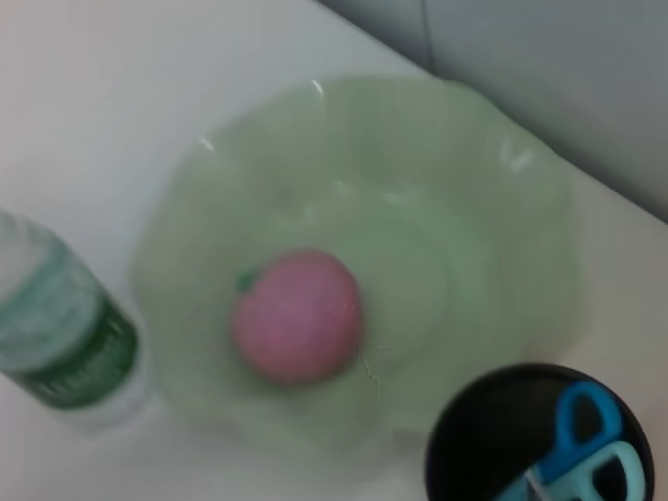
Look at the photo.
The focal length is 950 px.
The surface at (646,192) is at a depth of 50 centimeters.
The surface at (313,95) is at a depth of 51 centimeters.
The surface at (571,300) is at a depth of 44 centimeters.
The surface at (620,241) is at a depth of 49 centimeters.
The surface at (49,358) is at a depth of 43 centimeters.
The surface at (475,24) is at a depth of 52 centimeters.
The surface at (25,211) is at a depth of 58 centimeters.
